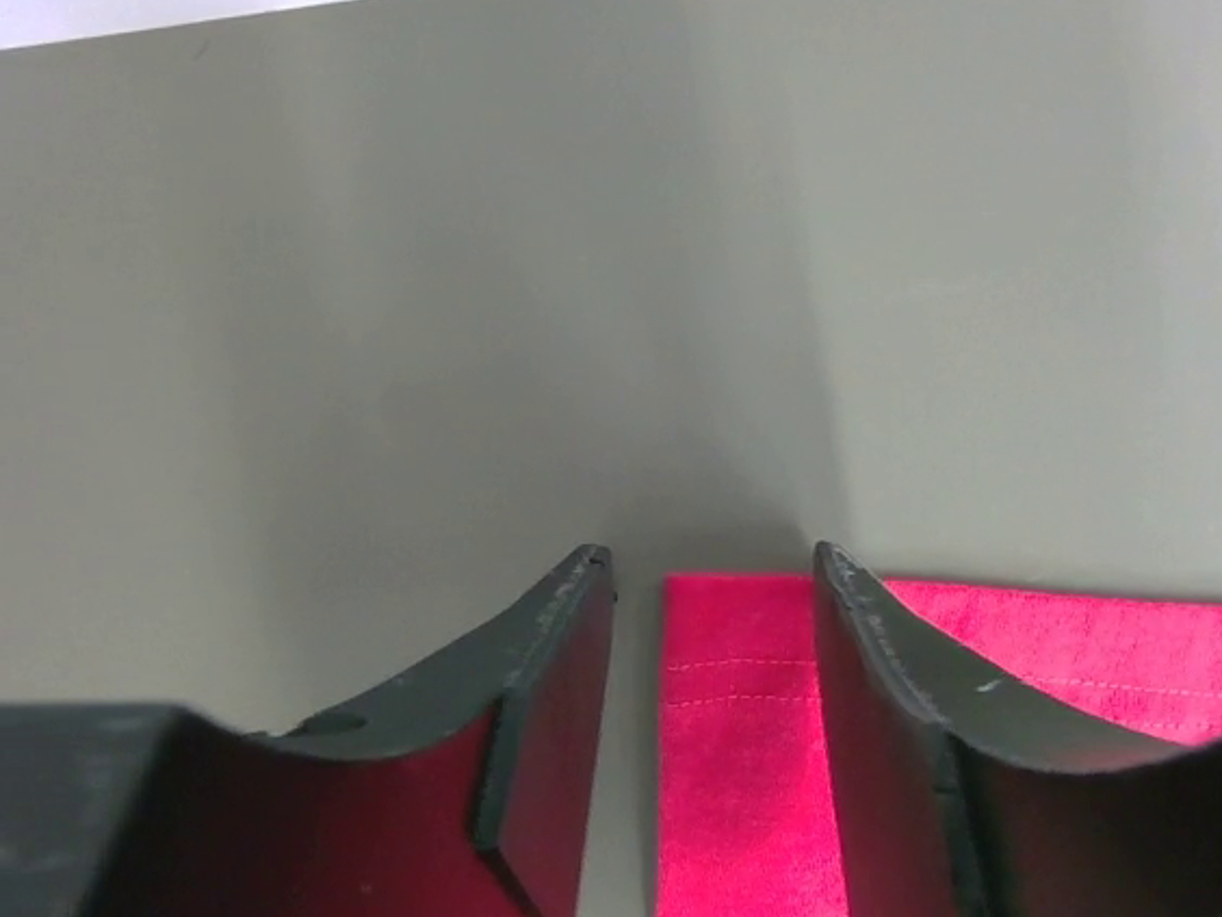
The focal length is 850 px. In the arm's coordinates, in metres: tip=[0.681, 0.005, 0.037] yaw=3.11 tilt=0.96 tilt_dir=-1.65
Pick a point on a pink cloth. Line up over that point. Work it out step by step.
Pink cloth: at (752, 900)
Going straight down, the gripper lands at: (708, 564)
Error right in the picture ≈ 0.008 m
Error up in the picture ≈ -0.061 m
Picture right, in the arm's axes = (cos(yaw), sin(yaw)) = (cos(3.11), sin(3.11)) = (-1.000, 0.032)
Picture up, in the arm's axes = (-sin(yaw), cos(yaw)) = (-0.032, -1.000)
Move = error right · picture right + error up · picture up = 0.008 · (-1.000, 0.032) + (-0.061) · (-0.032, -1.000) = (-0.006, 0.061) m
Target = tip + move = (0.681, 0.005) + (-0.006, 0.061) = (0.675, 0.066) m
Length of the move = √((-0.006)² + 0.061²) = 0.061 m
Lined up before the move (within 0.02 m)? 0.061 ≥ 0.02, so no
